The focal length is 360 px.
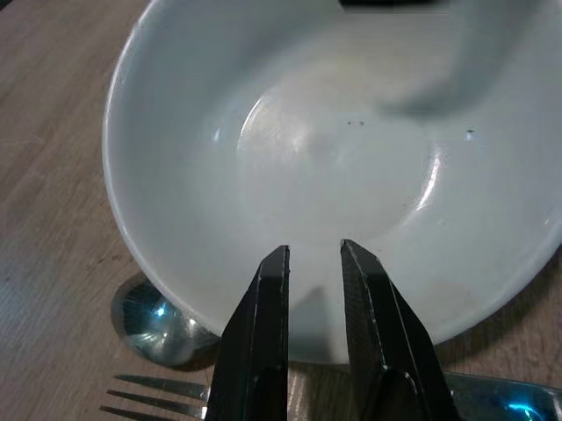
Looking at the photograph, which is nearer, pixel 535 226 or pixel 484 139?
pixel 535 226

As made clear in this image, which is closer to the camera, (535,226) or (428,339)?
(428,339)

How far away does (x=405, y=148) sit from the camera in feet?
0.487

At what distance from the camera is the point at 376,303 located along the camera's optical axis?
7.8 cm

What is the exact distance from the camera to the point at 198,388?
13.9 cm

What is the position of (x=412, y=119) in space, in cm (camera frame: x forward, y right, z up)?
(15.4, 5.4, 3.8)

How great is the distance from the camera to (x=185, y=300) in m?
0.115

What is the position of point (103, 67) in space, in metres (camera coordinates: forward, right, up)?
(0.279, -0.143, 0.110)

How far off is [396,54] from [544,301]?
0.114 m

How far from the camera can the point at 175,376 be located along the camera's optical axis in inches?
5.64

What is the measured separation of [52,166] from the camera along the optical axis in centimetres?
23.5

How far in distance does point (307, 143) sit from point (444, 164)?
0.057 meters

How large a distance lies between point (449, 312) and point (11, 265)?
22.4 cm

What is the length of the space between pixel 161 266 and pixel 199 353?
0.138 ft

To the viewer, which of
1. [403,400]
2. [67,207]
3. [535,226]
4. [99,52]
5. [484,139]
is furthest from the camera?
[99,52]

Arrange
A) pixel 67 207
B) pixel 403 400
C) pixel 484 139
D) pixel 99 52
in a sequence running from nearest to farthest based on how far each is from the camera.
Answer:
1. pixel 403 400
2. pixel 484 139
3. pixel 67 207
4. pixel 99 52

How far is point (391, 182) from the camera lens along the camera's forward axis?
14.7 cm

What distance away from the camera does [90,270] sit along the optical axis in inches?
7.20

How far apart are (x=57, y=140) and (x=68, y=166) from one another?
3.2 centimetres

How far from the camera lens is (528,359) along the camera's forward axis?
0.118 meters

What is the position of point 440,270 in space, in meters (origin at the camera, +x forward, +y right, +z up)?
(0.117, 0.051, -0.021)

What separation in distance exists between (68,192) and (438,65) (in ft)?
0.703

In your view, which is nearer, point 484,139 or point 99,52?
point 484,139
